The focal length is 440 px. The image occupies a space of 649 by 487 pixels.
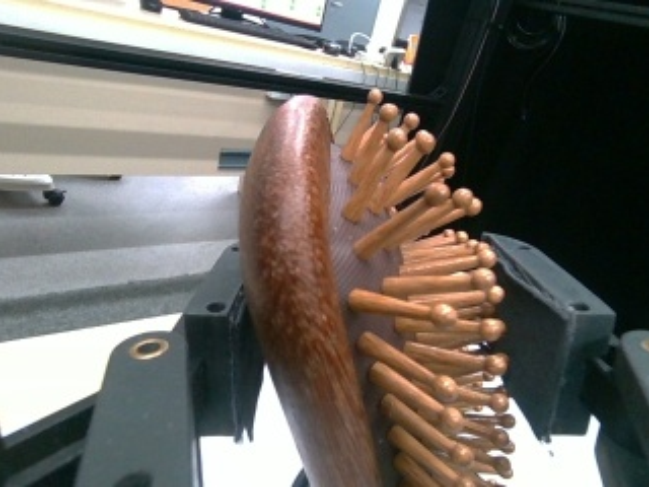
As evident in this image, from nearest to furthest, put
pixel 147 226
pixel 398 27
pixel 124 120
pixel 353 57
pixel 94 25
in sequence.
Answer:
pixel 94 25
pixel 124 120
pixel 353 57
pixel 147 226
pixel 398 27

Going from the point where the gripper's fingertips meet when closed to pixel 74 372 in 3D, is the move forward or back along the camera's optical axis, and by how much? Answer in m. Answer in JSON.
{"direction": "forward", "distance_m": 0.191}

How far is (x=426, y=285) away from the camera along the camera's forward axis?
8.9cm

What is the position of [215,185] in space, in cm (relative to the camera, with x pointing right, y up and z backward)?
(-50.9, 27.1, -207.4)

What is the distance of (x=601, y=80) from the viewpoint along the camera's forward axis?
3.664 ft

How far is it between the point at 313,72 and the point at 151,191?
3.079 feet

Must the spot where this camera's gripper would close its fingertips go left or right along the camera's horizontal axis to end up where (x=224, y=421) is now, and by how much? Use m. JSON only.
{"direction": "left", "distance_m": 0.029}

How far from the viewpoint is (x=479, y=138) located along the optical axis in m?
1.360

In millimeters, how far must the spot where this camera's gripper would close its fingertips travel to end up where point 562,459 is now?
305

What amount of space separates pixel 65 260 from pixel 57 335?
1179mm

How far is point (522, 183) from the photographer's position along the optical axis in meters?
1.346

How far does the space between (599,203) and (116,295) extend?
136.4 cm

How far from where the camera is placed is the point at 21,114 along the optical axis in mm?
1051

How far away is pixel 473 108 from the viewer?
128.9 cm

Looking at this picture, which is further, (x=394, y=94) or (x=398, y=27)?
(x=398, y=27)

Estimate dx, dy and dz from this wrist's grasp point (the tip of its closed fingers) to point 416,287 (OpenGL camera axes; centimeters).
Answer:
(0.8, -0.1, 2.4)

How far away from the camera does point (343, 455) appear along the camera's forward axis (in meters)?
0.065

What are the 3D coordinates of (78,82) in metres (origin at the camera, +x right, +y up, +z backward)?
(-0.597, 0.391, -1.067)

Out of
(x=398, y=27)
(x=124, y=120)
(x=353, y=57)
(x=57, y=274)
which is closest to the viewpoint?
(x=124, y=120)

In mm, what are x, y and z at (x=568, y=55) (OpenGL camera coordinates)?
(665, 511, -1182)

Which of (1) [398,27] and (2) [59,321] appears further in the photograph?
(1) [398,27]

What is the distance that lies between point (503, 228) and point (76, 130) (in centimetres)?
127.4

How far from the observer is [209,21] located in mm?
1327

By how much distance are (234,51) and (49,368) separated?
3.546 feet

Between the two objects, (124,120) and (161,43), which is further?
(124,120)

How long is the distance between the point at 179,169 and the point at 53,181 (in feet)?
2.358

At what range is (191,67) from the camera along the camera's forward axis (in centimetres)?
89.0
